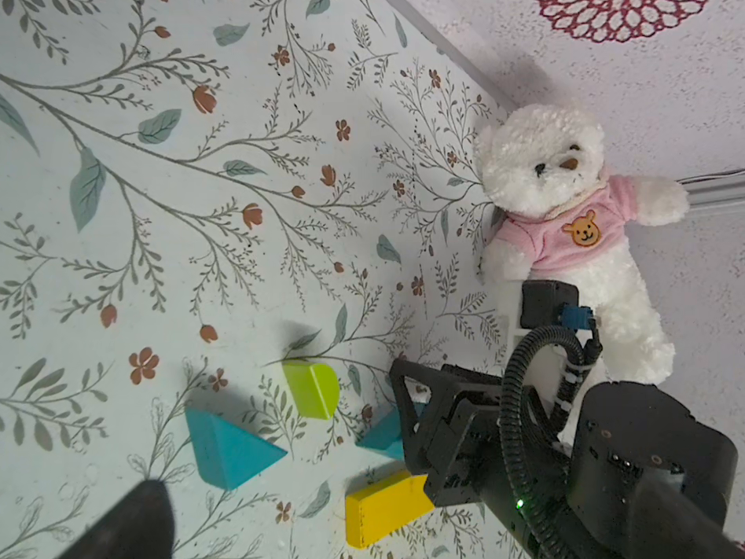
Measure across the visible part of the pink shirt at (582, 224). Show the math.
Real size ≈ 13.3 cm
Opposite edges: (519, 249), (635, 205)
Apparent size = sqrt((635 - 519)^2 + (249 - 205)^2) = 124 px
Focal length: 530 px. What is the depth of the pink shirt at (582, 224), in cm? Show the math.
Distance = focal length * real size / apparent size = 530 * 13.3 / 124 = 56.8 cm
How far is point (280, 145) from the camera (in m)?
0.372
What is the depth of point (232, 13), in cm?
35.8
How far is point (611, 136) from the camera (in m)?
0.752
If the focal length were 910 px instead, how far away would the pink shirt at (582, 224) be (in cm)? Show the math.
Distance = focal length * real size / apparent size = 910 * 13.3 / 124 = 97.6 cm
